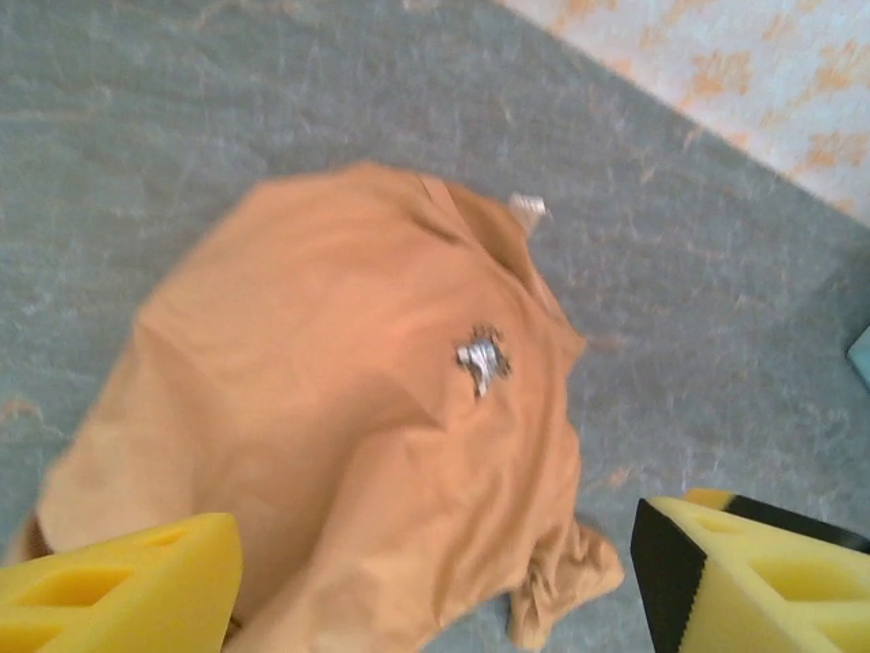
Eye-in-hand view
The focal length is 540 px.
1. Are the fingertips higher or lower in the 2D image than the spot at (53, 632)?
Higher.
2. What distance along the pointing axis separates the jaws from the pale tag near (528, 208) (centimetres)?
34.0 cm.
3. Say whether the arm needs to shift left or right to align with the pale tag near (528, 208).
Right.
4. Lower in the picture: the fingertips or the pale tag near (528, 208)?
The fingertips.
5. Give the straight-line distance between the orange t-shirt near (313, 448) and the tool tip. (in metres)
0.230 m.
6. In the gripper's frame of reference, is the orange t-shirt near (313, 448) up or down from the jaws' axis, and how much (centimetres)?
12.6 cm down.
